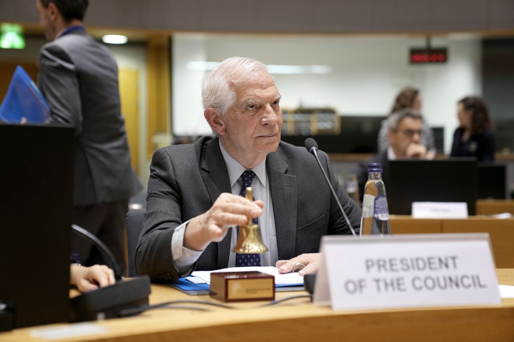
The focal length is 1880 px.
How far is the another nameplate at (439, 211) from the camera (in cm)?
624.5
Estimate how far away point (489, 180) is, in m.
7.92
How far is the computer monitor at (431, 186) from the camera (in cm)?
629.9
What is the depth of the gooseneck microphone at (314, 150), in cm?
455.7
